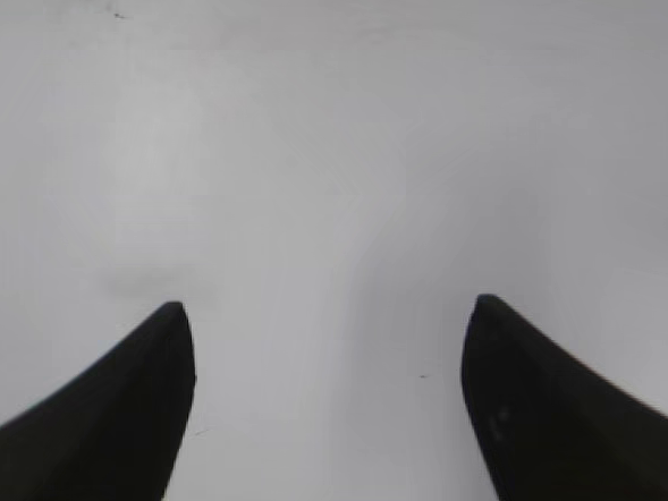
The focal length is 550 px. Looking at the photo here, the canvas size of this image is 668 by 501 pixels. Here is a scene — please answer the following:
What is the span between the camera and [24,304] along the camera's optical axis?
0.329 m

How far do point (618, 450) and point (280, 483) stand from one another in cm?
31.0

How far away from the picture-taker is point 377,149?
335mm

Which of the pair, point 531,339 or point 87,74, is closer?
point 531,339

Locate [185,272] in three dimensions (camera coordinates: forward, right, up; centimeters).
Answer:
(33.4, -8.9, -1.3)

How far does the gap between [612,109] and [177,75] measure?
26.5cm

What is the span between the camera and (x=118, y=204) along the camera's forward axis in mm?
328

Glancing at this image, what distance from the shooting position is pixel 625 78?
13.41 inches

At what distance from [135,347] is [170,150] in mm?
251

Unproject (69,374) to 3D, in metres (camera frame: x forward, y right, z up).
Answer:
(0.334, -0.156, -0.073)

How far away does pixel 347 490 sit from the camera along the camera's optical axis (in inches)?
13.83

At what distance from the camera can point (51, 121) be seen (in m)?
0.321

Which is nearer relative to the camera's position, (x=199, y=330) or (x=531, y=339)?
(x=531, y=339)

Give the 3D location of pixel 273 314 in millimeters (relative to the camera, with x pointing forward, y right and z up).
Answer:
(340, -36, -39)

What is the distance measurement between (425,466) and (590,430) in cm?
30.2

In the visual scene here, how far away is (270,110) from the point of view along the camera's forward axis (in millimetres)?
329

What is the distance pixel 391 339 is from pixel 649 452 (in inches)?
10.99

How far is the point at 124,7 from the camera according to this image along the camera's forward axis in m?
0.318

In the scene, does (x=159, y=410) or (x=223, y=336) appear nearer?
(x=159, y=410)

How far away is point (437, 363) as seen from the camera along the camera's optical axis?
0.349 meters

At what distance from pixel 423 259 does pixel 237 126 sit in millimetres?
138
